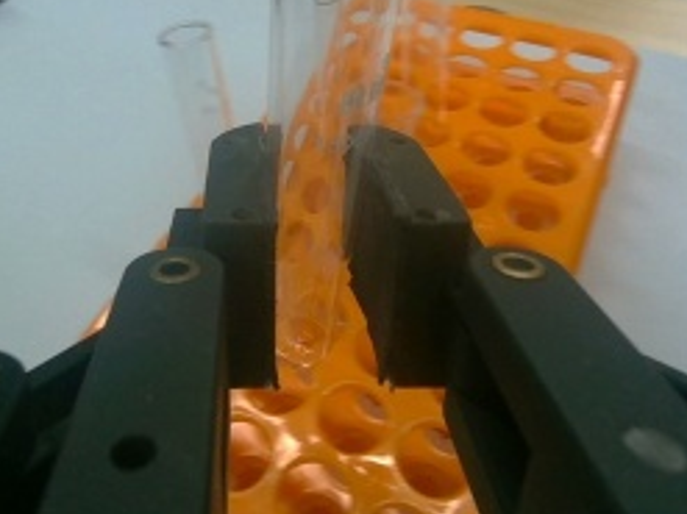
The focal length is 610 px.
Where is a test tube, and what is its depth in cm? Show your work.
Pixel: (187, 40)
Opposite edges: (178, 109), (227, 96)
Span in pixels = sqrt((227 - 178)^2 + (109 - 96)^2) = 51 px
Actual span ≈ 1.5 cm
Depth = focal length * actual span / span in pixels = 610 * 1.5 / 51 = 17.9 cm
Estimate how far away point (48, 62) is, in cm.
37.5
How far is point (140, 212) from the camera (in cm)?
28.3
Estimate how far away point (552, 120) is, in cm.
23.0
